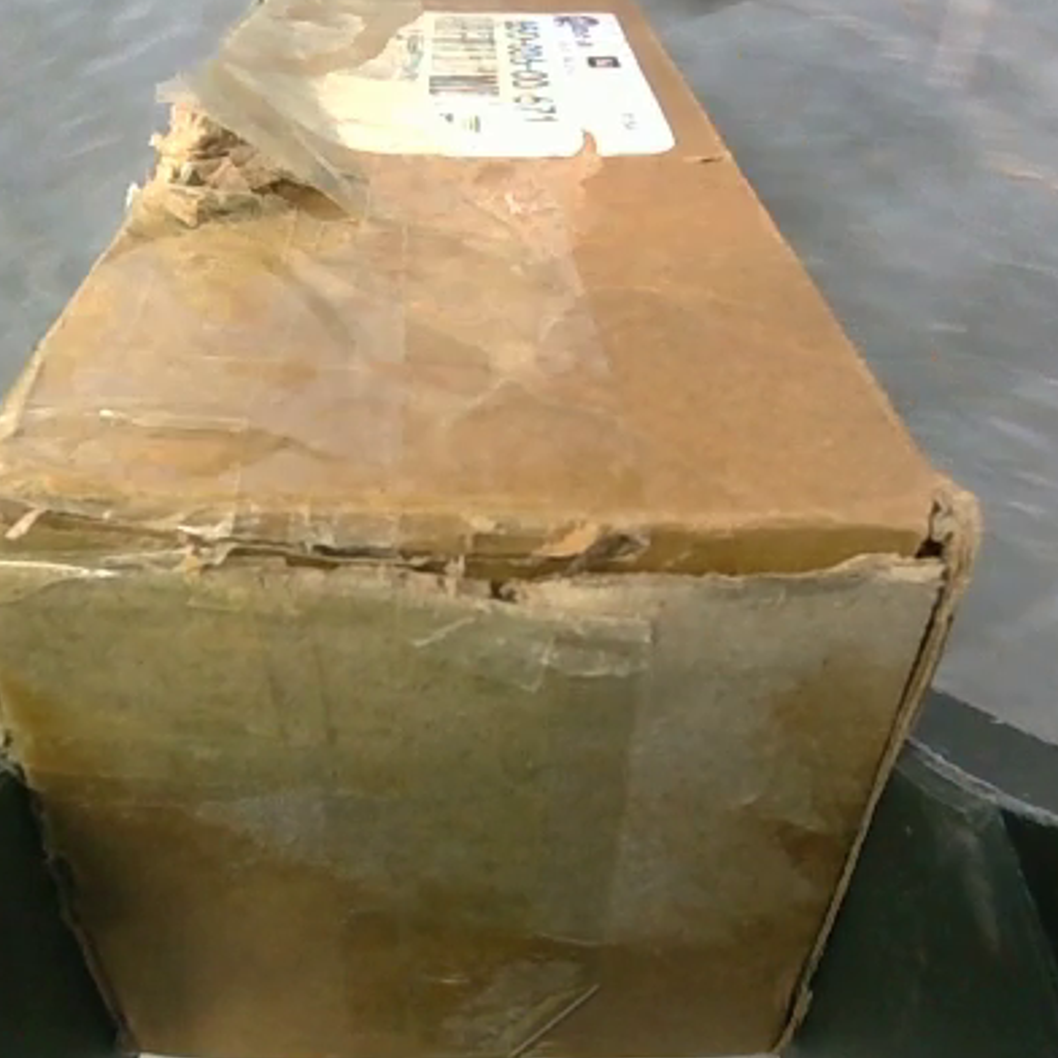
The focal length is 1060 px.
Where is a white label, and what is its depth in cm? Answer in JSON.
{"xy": [506, 85], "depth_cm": 15.5}
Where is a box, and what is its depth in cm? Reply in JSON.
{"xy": [443, 568], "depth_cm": 7.0}
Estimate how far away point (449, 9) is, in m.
0.195
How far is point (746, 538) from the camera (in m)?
0.070
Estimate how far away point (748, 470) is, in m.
0.074
